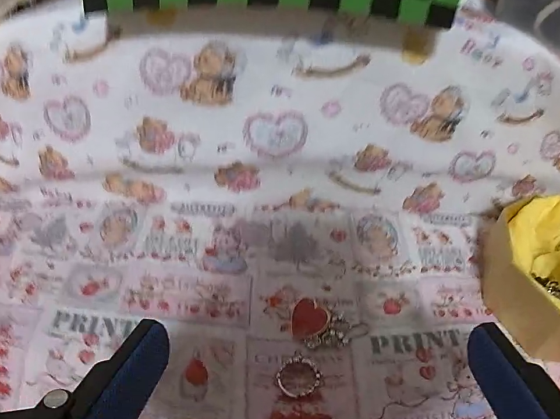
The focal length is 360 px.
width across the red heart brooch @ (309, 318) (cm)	2.1
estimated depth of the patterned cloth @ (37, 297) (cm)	16.2
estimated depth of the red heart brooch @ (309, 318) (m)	0.187
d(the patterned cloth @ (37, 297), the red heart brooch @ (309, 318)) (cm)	16.4
